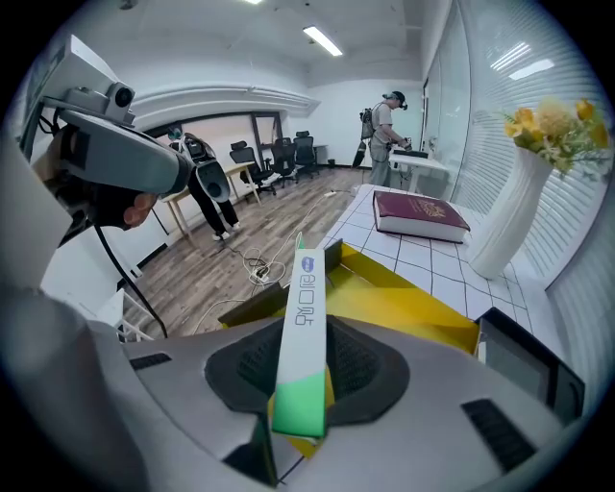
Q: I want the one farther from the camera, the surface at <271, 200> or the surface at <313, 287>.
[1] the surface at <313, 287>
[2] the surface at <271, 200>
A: [2] the surface at <271, 200>
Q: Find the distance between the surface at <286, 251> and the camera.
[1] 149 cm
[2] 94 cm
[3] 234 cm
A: [1] 149 cm
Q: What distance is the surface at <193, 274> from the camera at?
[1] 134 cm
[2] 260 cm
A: [1] 134 cm
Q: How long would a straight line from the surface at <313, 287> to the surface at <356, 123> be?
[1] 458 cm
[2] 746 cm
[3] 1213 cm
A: [1] 458 cm
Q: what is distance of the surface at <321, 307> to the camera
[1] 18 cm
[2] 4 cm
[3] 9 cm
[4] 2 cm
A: [3] 9 cm
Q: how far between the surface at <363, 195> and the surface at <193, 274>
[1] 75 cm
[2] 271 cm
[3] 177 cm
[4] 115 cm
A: [3] 177 cm
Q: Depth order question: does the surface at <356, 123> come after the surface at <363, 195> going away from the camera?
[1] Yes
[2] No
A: [1] Yes
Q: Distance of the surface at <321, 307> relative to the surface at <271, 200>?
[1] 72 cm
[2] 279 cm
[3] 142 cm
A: [2] 279 cm
